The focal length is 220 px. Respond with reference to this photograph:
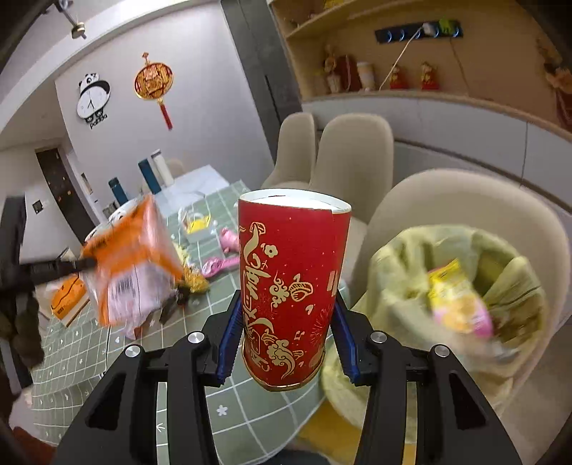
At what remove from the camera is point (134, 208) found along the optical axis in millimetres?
228

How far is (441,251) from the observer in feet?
0.74

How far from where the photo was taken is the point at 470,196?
0.722ft

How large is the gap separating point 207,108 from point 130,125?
757 millimetres

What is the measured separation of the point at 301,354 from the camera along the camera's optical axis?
0.297 feet

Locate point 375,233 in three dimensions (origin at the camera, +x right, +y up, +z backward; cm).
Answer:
(13.5, 1.2, -32.2)

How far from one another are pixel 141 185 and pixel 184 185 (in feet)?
1.26

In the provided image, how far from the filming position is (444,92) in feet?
1.98

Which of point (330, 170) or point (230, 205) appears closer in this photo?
point (230, 205)

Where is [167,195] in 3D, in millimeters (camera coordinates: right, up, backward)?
(-591, 227, -966)

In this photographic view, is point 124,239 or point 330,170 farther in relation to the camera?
point 330,170

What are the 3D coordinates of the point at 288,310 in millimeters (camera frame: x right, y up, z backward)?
(1, -27, -83)

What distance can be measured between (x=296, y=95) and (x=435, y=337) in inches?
59.20

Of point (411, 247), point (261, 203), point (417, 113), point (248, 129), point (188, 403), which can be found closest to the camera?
point (188, 403)

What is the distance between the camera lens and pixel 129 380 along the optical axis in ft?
0.15

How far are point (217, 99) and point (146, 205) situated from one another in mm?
1990

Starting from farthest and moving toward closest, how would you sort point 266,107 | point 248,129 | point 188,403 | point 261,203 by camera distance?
point 248,129 > point 266,107 > point 261,203 > point 188,403

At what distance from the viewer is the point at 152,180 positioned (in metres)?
1.06

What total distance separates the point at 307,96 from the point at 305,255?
4.665 feet

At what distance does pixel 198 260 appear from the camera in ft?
1.41

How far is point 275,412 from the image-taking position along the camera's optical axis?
0.18 m

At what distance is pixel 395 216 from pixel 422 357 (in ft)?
0.86

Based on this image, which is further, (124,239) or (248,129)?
(248,129)
